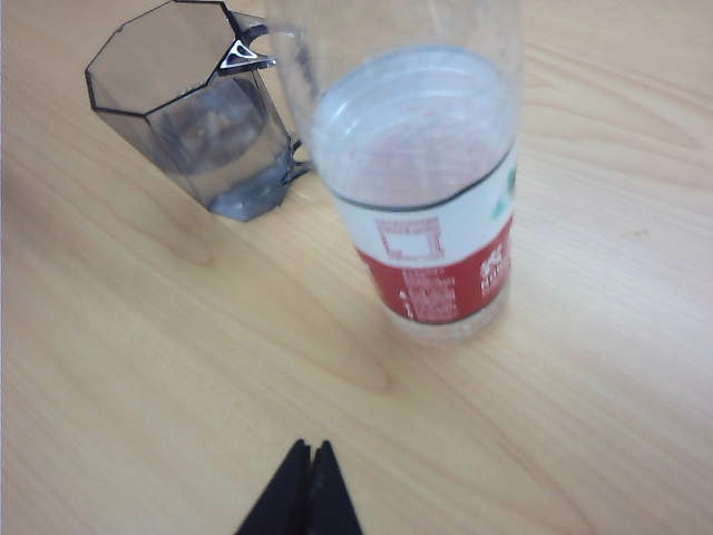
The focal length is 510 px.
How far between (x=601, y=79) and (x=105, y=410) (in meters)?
0.34

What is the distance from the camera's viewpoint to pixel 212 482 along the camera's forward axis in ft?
0.82

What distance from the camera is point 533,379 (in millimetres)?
236

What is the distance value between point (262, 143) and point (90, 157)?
0.19 meters

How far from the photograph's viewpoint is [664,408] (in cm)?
21.8

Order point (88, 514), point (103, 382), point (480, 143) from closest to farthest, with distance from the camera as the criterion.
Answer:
point (480, 143) → point (88, 514) → point (103, 382)

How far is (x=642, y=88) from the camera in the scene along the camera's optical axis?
293 mm

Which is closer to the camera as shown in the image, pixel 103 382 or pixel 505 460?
pixel 505 460

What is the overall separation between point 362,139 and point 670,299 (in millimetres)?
185

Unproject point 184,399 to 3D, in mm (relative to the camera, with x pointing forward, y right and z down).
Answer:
(274, -96, 72)

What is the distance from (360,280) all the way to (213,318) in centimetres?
8.9

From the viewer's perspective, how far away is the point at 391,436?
0.786 ft

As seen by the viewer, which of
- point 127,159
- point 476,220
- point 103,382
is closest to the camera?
point 476,220

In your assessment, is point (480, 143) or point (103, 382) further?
point (103, 382)

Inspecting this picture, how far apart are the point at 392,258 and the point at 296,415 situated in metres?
0.12

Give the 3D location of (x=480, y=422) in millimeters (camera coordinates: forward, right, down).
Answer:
(233, 54, 72)

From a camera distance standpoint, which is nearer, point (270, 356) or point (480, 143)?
point (480, 143)

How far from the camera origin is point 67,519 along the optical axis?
25.9 centimetres

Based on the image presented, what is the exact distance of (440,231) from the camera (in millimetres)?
153

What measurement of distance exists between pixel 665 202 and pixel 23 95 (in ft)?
1.65

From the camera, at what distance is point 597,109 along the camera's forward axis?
294 mm

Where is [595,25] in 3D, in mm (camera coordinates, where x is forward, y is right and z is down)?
(323, 148, -153)

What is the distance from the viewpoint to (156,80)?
0.913ft
